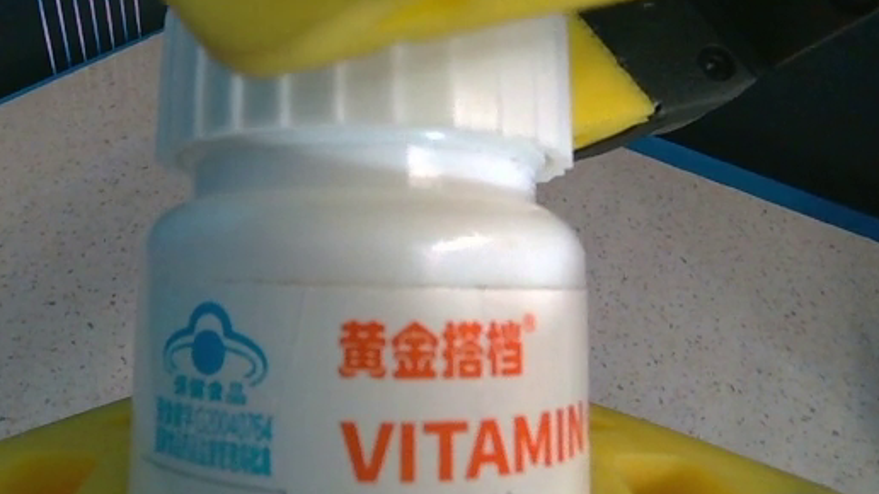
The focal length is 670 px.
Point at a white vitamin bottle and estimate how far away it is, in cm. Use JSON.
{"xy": [370, 372], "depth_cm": 4.5}
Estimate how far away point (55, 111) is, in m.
0.576
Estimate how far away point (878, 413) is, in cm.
39.7
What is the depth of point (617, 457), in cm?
6.6
